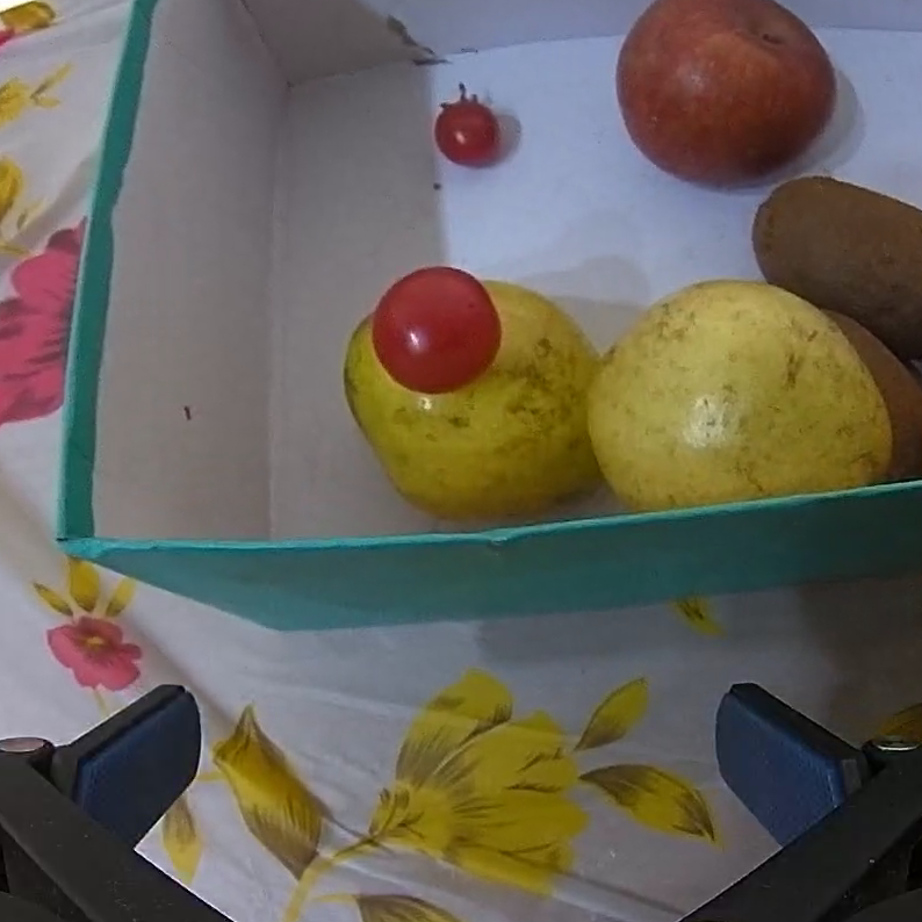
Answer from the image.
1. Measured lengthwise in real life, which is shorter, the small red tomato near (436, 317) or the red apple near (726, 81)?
small red tomato
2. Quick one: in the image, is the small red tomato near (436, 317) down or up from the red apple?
down
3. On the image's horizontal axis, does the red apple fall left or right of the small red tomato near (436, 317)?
right
